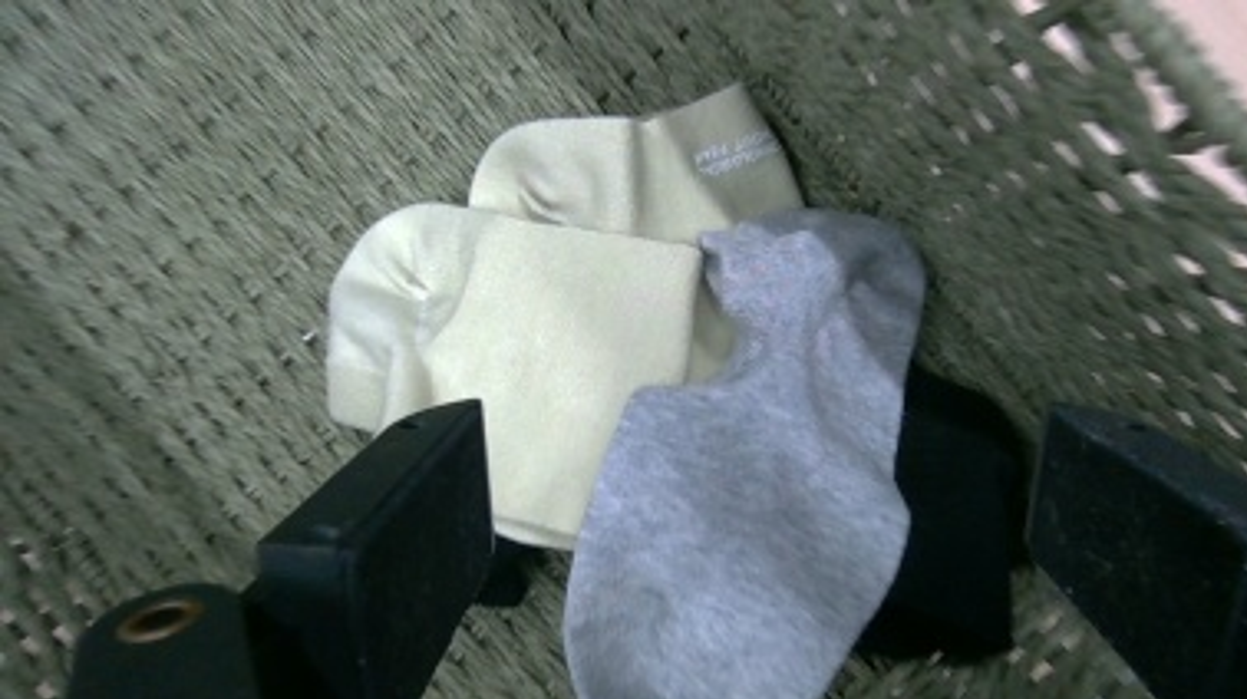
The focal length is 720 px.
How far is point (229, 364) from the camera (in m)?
0.215
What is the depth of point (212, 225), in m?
0.216
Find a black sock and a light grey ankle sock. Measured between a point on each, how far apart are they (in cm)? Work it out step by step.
Black sock: at (948, 529), depth ≈ 16.7 cm
Light grey ankle sock: at (750, 545), depth ≈ 16.9 cm
Difference in the image plane ≈ 4.6 cm
Depth difference = 16.9 - 16.7 = 0.2 cm
Total distance = √(difference in the image plane² + depth difference²) = √(4.6² + 0.2²) = 4.6 cm
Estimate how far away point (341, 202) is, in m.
0.216
